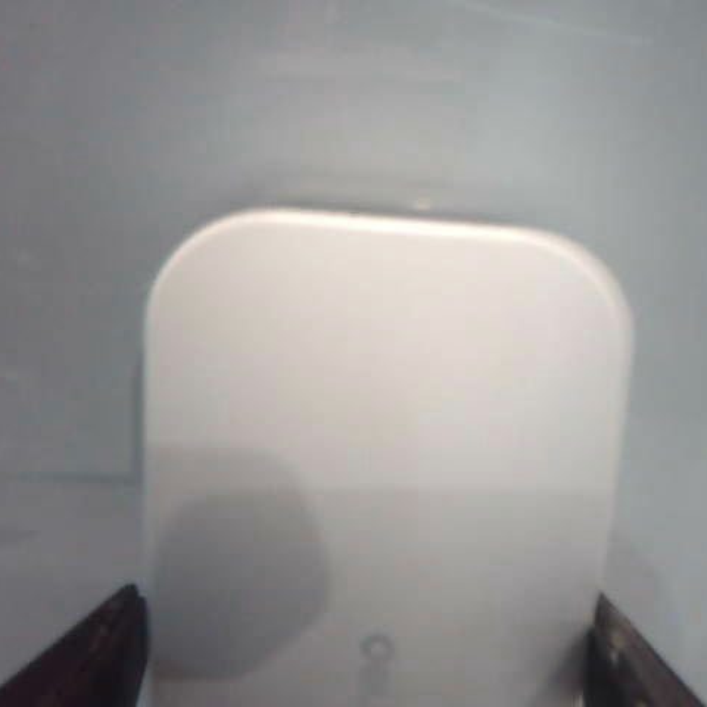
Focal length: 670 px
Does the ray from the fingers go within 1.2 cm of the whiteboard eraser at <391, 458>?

no

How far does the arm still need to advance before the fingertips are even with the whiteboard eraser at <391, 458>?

around 0.7 cm

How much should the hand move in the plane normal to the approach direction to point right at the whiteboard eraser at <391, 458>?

right 0.4 cm, then up 2.2 cm

